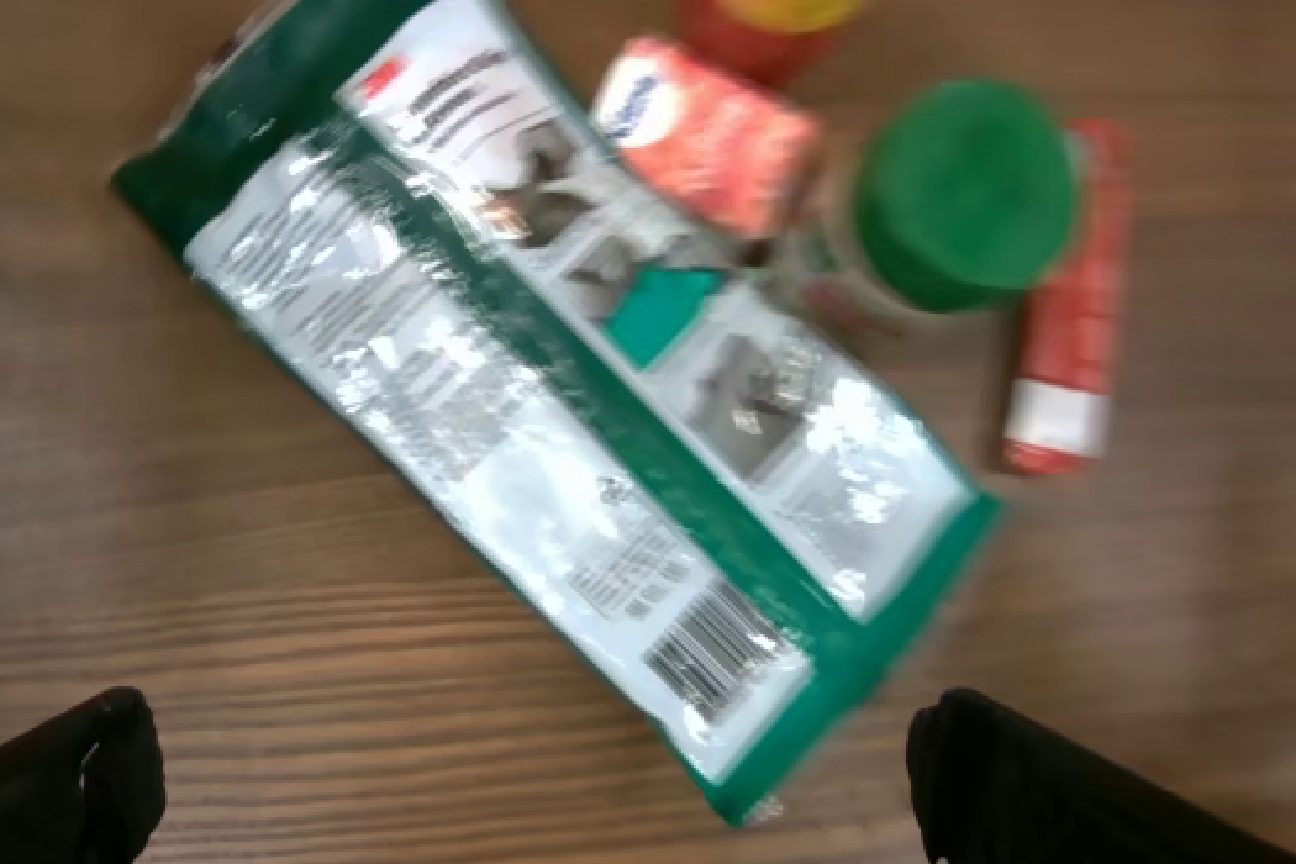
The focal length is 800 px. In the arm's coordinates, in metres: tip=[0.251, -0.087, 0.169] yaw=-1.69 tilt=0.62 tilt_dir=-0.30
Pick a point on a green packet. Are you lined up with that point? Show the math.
Green packet: at (707, 494)
Spot straight below the gripper: (475, 627)
Error right in the picture ≈ 0.068 m
Error up in the picture ≈ 0.042 m
Picture right, in the arm's axes = (cos(yaw), sin(yaw)) = (cos(-1.69), sin(-1.69)) = (-0.119, -0.993)
Picture up, in the arm's axes = (-sin(yaw), cos(yaw)) = (0.993, -0.119)
Move = error right × picture right + error up × picture up = 0.068 × (-0.119, -0.993) + 0.042 × (0.993, -0.119) = (0.034, -0.073) m
Goal = tip + move = (0.251, -0.087) + (0.034, -0.073) = (0.285, -0.160) m
Length of the move = √(0.034² + (-0.073)²) = 0.081 m
Lined up (within 0.02 m)? 0.081 ≥ 0.02, so no
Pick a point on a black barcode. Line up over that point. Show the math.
Black barcode: at (724, 640)
Spot straight below the gripper: (475, 627)
Error right in the picture ≈ 0.076 m
Error up in the picture ≈ -0.002 m
Picture right, in the arm's axes = (cos(yaw), sin(yaw)) = (cos(-1.69), sin(-1.69)) = (-0.119, -0.993)
Picture up, in the arm's axes = (-sin(yaw), cos(yaw)) = (0.993, -0.119)
Move = error right × picture right + error up × picture up = 0.076 × (-0.119, -0.993) + (-0.002) × (0.993, -0.119) = (-0.011, -0.075) m
Goal = tip + move = (0.251, -0.087) + (-0.011, -0.075) = (0.240, -0.162) m
Length of the move = √((-0.011)² + (-0.075)²) = 0.076 m
Lined up already (within 0.02 m)? 0.076 ≥ 0.02, so no
